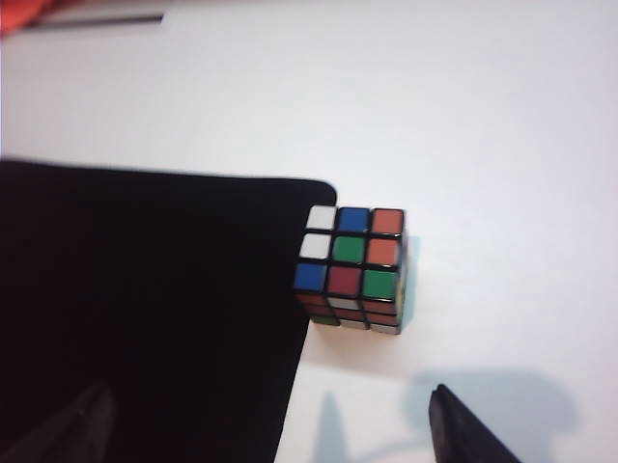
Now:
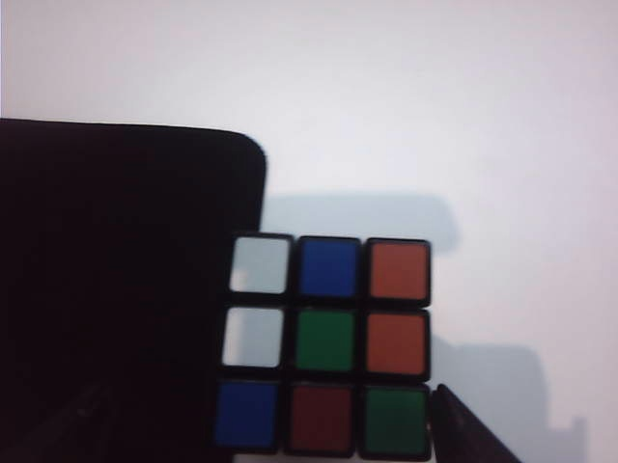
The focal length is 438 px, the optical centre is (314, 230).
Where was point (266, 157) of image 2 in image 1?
[336, 193]
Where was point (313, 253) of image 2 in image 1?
[346, 214]
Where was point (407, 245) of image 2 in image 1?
[392, 211]
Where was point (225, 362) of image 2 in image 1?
[300, 255]
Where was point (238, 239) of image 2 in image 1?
[313, 206]
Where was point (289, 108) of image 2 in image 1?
[351, 171]
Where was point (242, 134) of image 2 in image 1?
[325, 182]
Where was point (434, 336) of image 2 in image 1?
[427, 292]
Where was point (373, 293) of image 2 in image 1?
[373, 230]
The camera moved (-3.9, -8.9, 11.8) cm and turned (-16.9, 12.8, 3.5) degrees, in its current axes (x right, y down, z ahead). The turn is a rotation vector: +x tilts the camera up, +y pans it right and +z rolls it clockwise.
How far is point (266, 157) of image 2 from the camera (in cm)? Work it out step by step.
Match in image 1: (336, 193)
Lens distortion: small
With the camera's turn undone = (336, 193) rotated by (16.9, -12.8, -3.5) degrees = (228, 55)
Shift in y = 55 - 157 = -102 px
Pixels from centre = 55 - 230 = -175 px
Depth = (focal length * move down - pixels from centre * move ahead) / shift = (438 * (-8.9) - (-175) * 11.8) / (-102) = (-3898.2 - (-2065)) / (-102) = -1833.2 / (-102) = 18.0 cm
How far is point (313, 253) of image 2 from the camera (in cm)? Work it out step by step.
Match in image 1: (346, 214)
Lens distortion: small
With the camera's turn undone = (346, 214) rotated by (16.9, -12.8, -3.5) degrees = (241, 79)
Shift in y = 79 - 253 = -174 px
Pixels from centre = 79 - 230 = -151 px
Depth = (focal length * move down - pixels from centre * move ahead) / shift = (438 * (-8.9) - (-151) * 11.8) / (-174) = (-3898.2 - (-1781.8)) / (-174) = -2116.4 / (-174) = 12.2 cm
